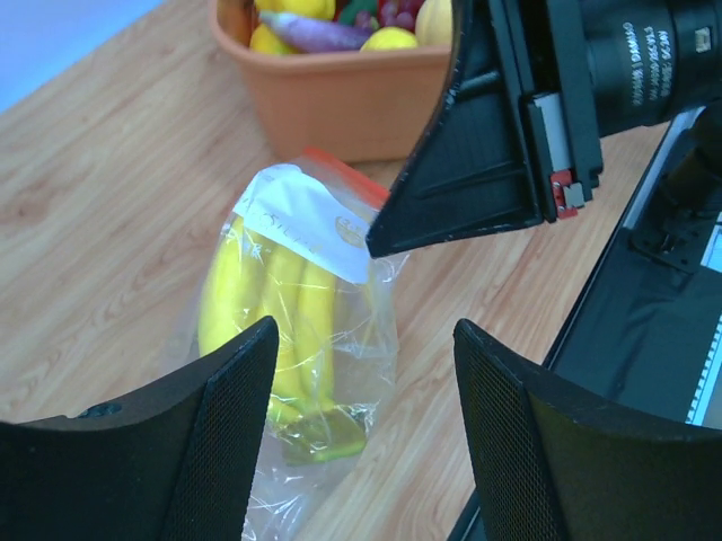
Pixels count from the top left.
(1) Given 100 mm, is point [563, 120] nearer the camera than that? Reply YES or NO.
Solution: NO
(2) Could you work out the distance between point [441, 390] and point [295, 17]?
Solution: 384 mm
(3) Find the distance between point [368, 448] and the camera.
Solution: 378 mm
(4) what depth is point [295, 17] at
Solution: 428 mm
